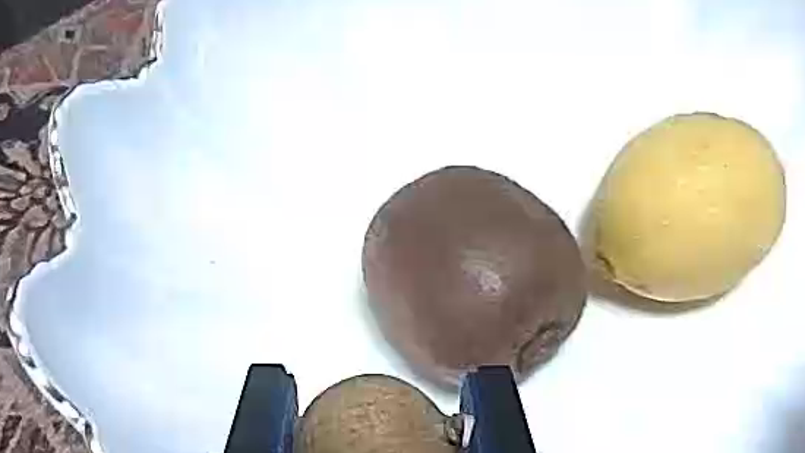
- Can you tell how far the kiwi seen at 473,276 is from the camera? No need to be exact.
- Approximately 23 cm.
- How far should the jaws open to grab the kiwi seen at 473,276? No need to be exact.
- About 6 cm, judging by the image.
